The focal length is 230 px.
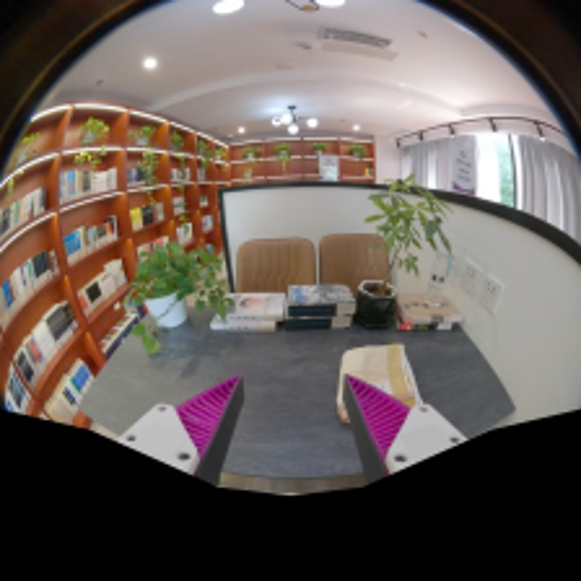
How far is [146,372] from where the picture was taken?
0.518m

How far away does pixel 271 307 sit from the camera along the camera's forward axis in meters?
0.729

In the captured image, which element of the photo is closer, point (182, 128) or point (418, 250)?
point (418, 250)

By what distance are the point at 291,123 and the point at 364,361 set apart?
2.958 metres

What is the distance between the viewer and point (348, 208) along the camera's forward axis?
1588mm

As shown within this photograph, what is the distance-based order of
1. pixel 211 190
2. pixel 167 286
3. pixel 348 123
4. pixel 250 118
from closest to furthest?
pixel 167 286, pixel 250 118, pixel 348 123, pixel 211 190

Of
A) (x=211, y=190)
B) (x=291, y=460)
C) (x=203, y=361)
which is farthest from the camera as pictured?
(x=211, y=190)

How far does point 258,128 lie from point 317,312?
4174 mm

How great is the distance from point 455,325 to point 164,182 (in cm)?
288.7

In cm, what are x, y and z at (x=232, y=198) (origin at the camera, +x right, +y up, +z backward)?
(-44.5, 69.1, -158.1)

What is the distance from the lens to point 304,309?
2.199ft

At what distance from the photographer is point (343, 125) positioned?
3263 millimetres

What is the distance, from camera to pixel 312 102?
6.990ft

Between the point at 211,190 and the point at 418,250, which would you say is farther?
the point at 211,190

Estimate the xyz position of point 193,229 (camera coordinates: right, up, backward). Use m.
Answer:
(-1.519, 0.937, -3.217)

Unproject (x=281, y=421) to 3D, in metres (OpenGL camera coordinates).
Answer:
(-0.020, -0.270, -0.410)

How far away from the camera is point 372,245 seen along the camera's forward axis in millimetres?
1227

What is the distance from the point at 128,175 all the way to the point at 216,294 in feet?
6.333

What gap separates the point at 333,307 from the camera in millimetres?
669

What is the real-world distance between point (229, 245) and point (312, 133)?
12.425 ft

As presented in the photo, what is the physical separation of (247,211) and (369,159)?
157.76 inches

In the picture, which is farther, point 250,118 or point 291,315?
point 250,118

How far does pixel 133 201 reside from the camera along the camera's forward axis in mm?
1772
